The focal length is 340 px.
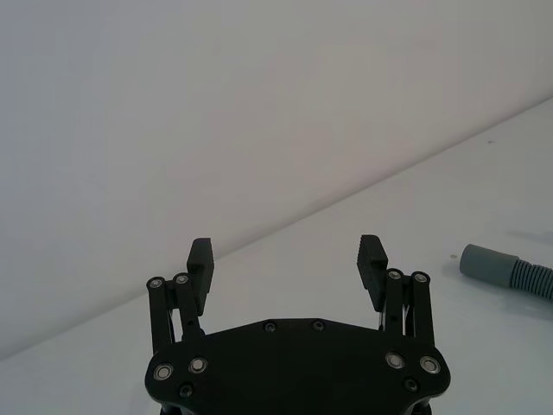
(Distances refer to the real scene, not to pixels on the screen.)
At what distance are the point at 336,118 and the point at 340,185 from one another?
0.356ft

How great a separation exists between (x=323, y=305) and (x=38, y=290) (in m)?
0.306

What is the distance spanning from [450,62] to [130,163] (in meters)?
0.511

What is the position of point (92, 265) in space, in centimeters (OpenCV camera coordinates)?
(-20.9, 6.5, 38.7)

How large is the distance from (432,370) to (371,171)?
0.482 metres

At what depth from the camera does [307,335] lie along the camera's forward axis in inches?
4.42

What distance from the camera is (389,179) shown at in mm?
548

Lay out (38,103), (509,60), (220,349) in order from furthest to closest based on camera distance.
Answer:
(509,60) > (38,103) > (220,349)

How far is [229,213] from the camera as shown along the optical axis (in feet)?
1.485

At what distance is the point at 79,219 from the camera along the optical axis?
0.360m

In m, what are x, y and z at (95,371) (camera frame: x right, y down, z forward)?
(-0.173, 0.155, 0.323)

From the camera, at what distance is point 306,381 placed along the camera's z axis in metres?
0.097

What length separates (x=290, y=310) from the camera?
345 millimetres

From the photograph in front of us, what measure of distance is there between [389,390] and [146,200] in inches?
13.79

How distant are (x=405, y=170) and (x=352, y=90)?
17.4 cm

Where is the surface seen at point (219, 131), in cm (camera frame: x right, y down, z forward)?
(-6.6, -9.1, 40.0)

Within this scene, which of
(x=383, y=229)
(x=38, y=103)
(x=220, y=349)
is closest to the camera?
(x=220, y=349)

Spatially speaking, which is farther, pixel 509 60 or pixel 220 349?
pixel 509 60

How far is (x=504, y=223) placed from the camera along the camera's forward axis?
0.399 meters

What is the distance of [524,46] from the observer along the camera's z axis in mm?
622

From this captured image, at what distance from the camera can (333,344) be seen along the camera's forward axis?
0.357ft

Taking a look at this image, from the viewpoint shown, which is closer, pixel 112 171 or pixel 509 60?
pixel 112 171
